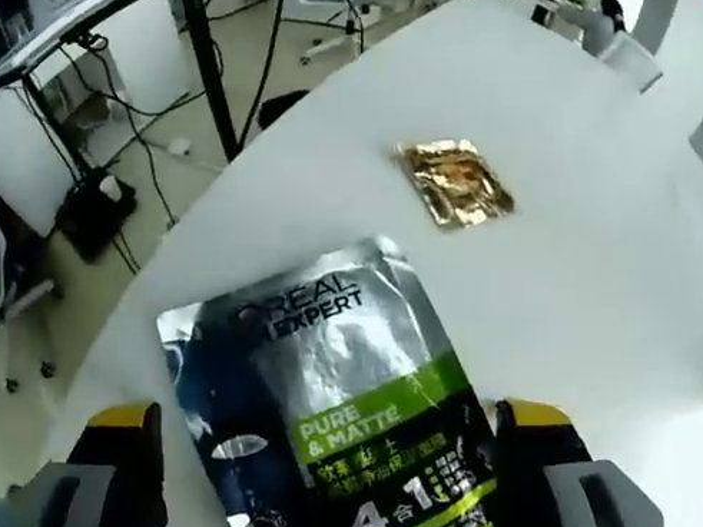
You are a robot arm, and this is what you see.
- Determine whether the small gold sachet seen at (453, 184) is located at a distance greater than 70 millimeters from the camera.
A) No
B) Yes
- B
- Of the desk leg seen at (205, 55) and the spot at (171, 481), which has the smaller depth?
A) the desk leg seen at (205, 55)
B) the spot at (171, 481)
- B
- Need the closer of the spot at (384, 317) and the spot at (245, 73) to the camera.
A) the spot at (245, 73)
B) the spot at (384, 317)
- B
